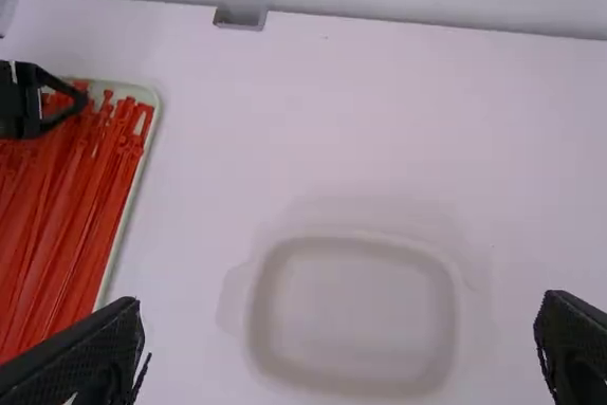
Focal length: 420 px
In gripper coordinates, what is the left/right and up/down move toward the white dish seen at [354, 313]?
Right: 1.3 cm and down: 22.8 cm.

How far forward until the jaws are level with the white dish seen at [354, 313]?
22.5 cm.

